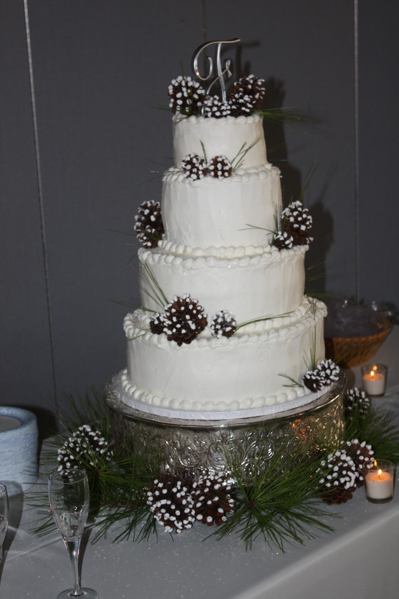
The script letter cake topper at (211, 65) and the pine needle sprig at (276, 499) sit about 0.7 m from each other.
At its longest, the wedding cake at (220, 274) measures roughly 0.5 m.
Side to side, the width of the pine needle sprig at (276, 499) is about 0.2 m.
